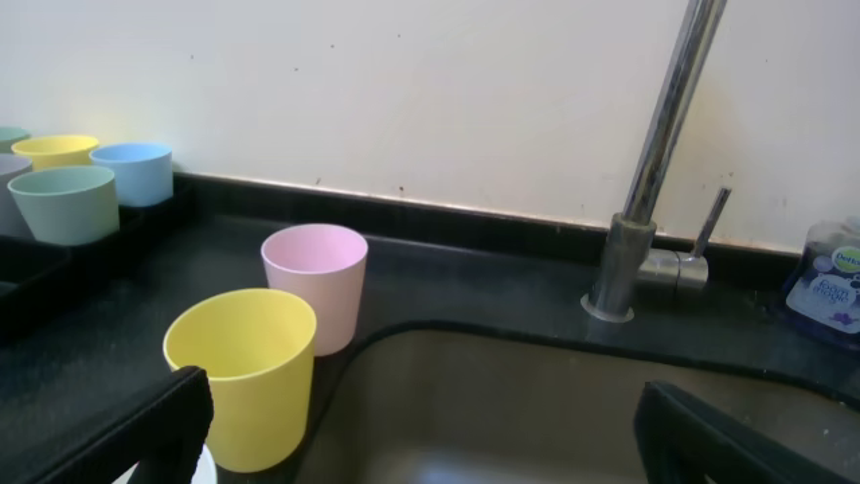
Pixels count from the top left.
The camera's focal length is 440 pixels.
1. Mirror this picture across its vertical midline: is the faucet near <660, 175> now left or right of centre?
left
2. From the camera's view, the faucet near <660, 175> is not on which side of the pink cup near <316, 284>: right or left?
left
